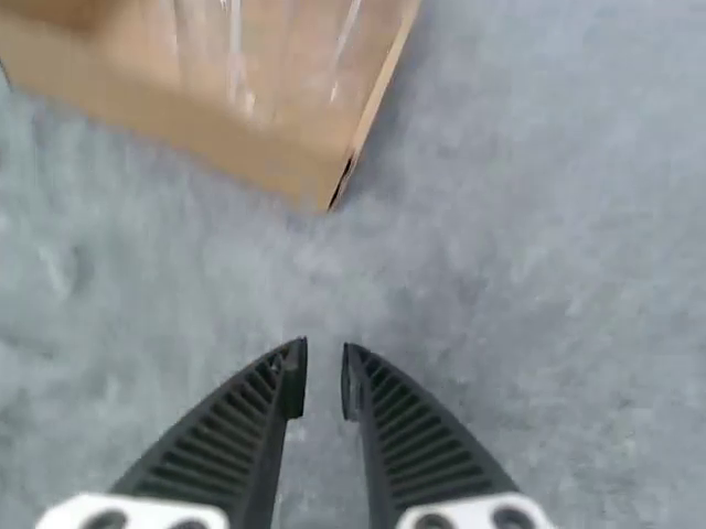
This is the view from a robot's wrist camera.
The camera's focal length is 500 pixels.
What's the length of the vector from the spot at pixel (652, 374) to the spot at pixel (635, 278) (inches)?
Around 2 inches.
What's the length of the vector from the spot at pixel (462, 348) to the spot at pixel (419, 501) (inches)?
Around 6 inches.
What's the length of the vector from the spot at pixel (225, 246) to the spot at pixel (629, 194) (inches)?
Around 9 inches.
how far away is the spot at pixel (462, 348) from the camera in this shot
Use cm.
Around 23 centimetres.
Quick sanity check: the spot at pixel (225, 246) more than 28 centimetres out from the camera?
No.
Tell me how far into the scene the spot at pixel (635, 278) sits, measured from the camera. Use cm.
Around 27 centimetres.
